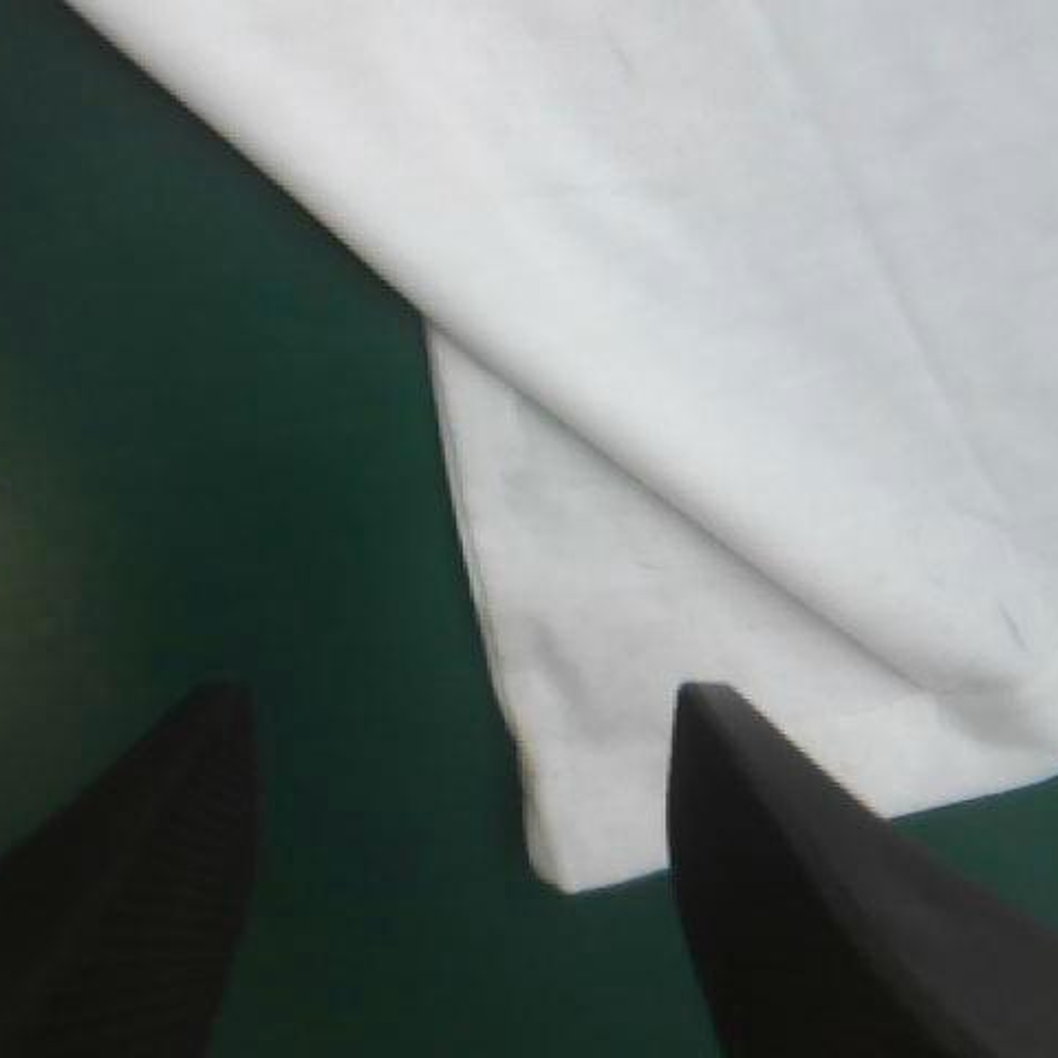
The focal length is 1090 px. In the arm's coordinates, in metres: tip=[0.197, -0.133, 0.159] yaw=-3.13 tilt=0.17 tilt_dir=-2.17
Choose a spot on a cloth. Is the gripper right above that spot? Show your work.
Cloth: pixel (790, 285)
Going straight down, the gripper lands at: (422, 548)
Gap right in the picture ≈ 0.070 m
Gap up in the picture ≈ 0.045 m
Picture right, in the arm's axes = (cos(yaw), sin(yaw)) = (cos(-3.13), sin(-3.13)) = (-1.000, -0.012)
Picture up, in the arm's axes = (-sin(yaw), cos(yaw)) = (0.012, -1.000)
Move = gap right × picture right + gap up × picture up = 0.070 × (-1.000, -0.012) + 0.045 × (0.012, -1.000) = (-0.069, -0.046) m
New position = tip + move = (0.197, -0.133) + (-0.069, -0.046) = (0.128, -0.179) m
Length of the move = √((-0.069)² + (-0.046)²) = 0.083 m
Lined up (within 0.02 m)? 0.083 ≥ 0.02, so no
